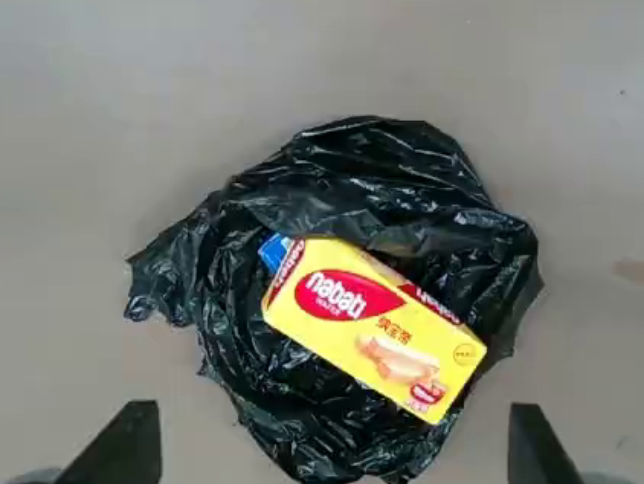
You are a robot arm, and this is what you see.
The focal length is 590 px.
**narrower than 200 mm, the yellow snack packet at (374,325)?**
Yes.

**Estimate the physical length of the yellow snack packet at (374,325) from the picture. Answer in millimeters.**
211 mm.

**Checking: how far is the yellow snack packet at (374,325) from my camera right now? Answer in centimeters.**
55.0 cm.

